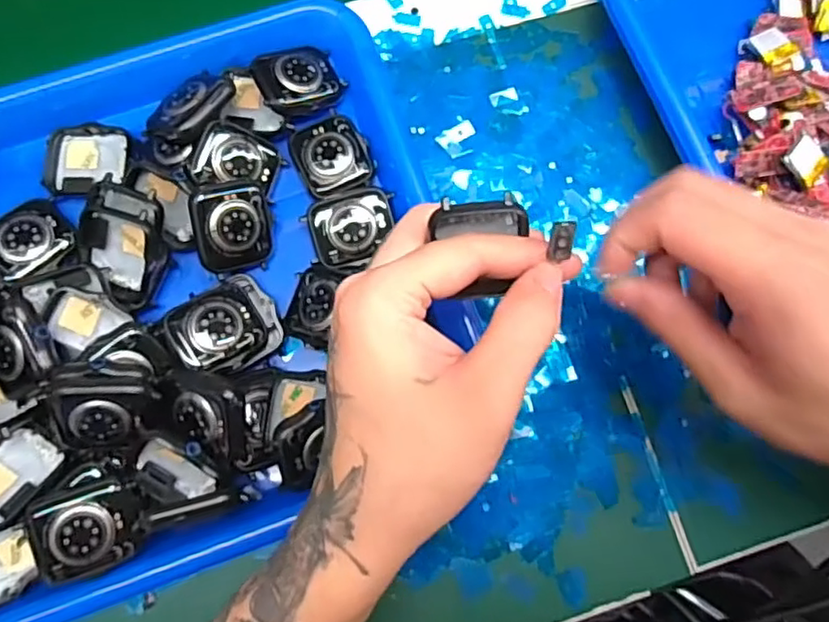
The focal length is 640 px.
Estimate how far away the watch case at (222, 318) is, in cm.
30.9
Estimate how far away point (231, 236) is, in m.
0.311
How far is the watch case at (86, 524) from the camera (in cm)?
26.9
